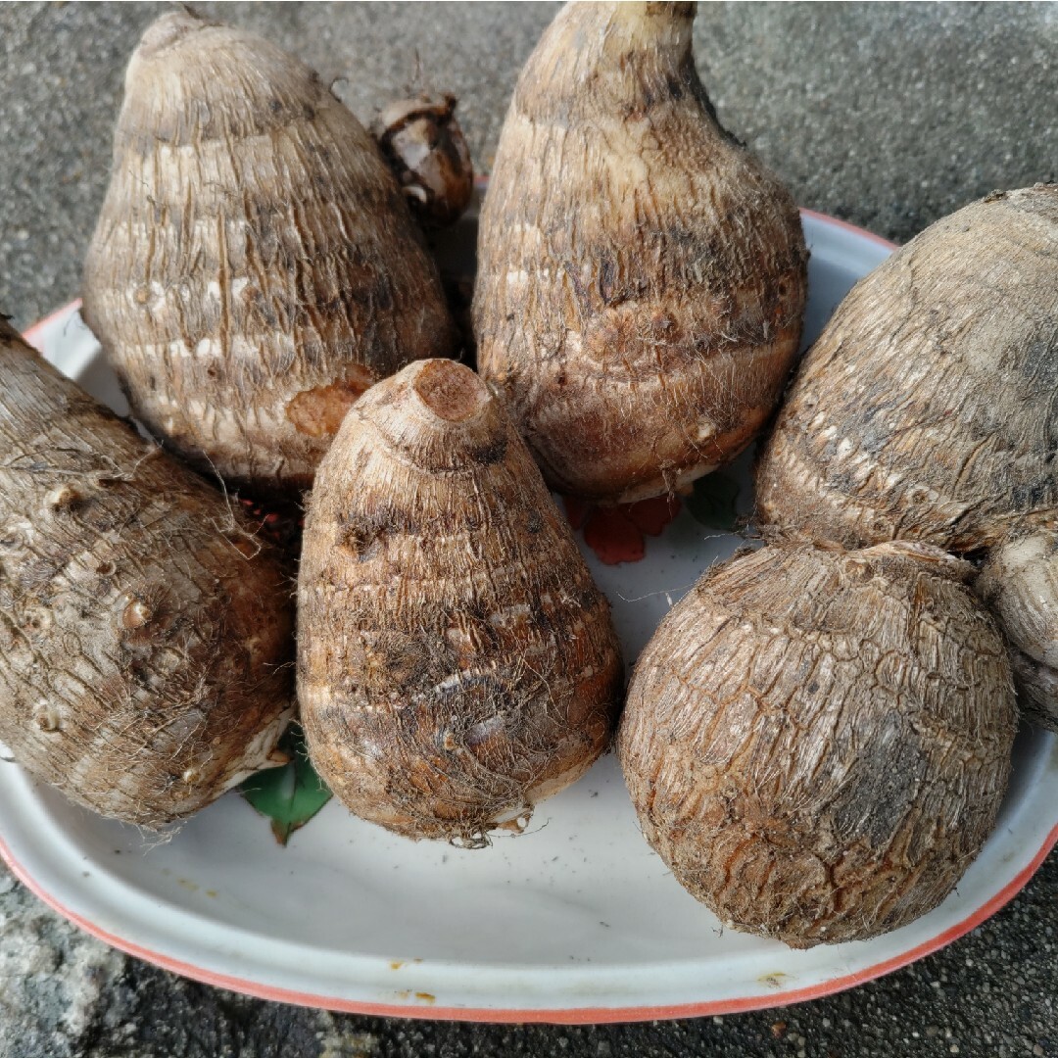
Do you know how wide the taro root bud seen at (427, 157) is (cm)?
Roughly 2.3cm.
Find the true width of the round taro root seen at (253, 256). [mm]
It measures about 87mm.
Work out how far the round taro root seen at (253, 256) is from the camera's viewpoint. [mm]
It's roughly 346mm from the lens.
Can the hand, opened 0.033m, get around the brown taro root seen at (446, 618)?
nope
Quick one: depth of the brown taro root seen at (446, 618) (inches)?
Depth: 12.4in.
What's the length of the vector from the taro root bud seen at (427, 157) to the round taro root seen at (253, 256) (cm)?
Estimated: 7.0cm.
